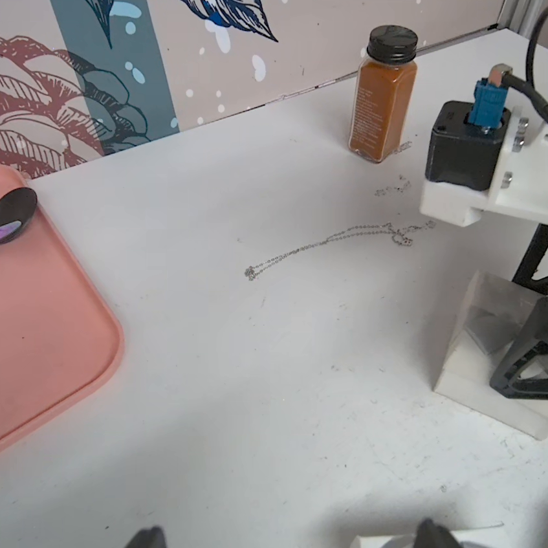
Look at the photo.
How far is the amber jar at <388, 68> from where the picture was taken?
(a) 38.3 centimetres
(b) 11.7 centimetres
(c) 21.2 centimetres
a
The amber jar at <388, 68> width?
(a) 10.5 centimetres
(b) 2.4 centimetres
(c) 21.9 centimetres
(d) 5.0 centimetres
d
